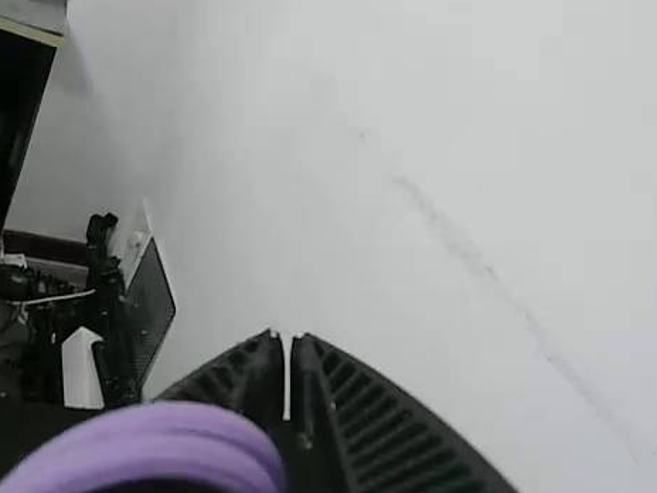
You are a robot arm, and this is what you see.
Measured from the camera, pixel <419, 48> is 725 mm away.
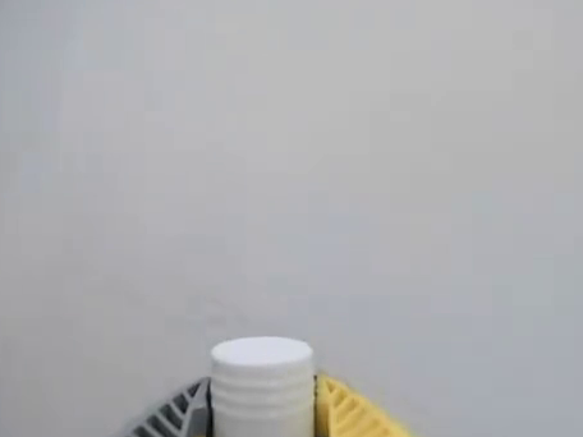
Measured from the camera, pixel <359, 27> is 462 mm away.
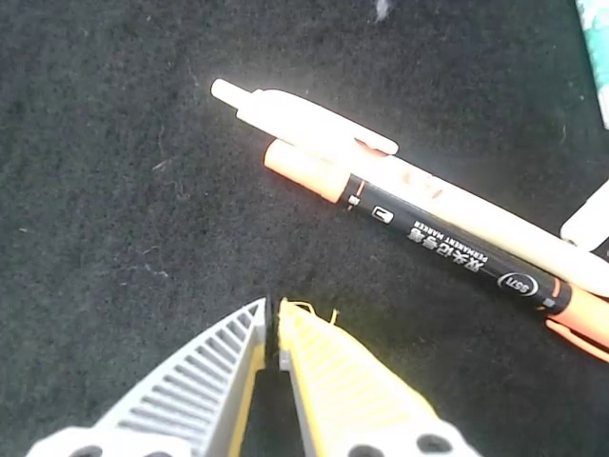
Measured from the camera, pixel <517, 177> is 147 mm away.
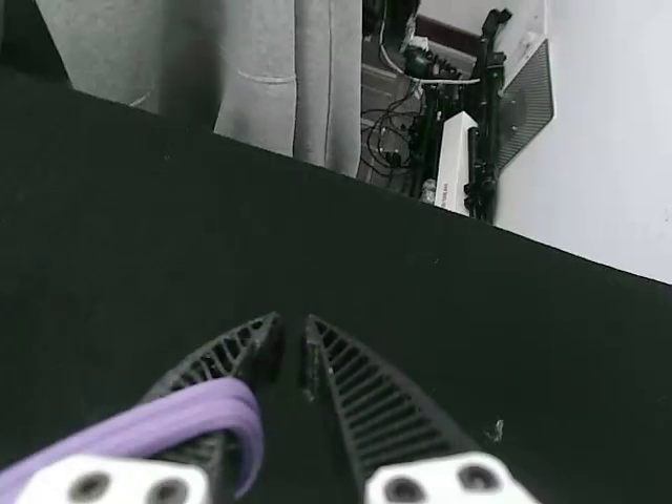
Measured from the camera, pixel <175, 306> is 299 mm away.
